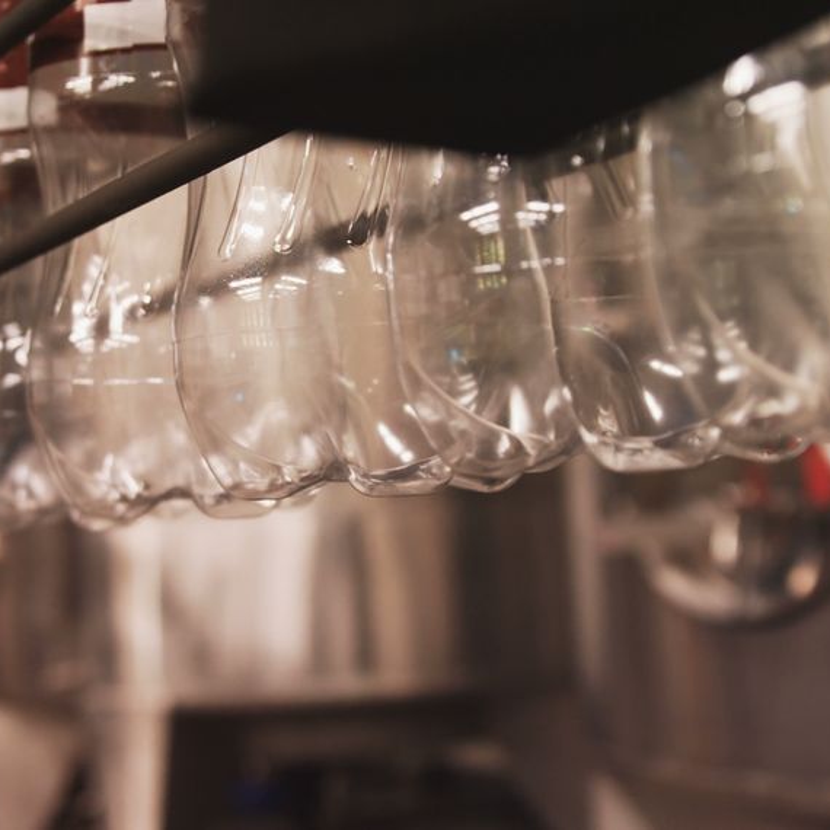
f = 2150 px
Input: What distance is the clear plastic bottle near x=704, y=280 from the camera at?
(A) 1602 mm
(B) 822 mm
Output: (B) 822 mm
